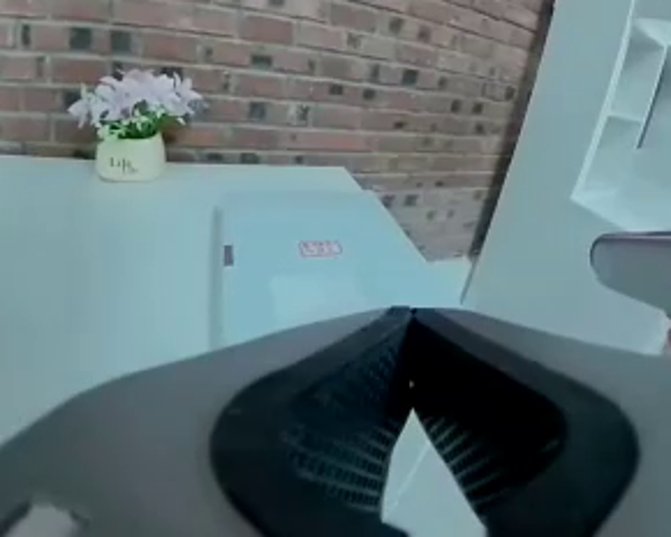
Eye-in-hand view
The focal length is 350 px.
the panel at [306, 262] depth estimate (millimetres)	410
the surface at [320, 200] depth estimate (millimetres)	524
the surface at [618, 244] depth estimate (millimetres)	128
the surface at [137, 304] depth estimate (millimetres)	410
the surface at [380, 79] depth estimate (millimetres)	714
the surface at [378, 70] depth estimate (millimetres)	697
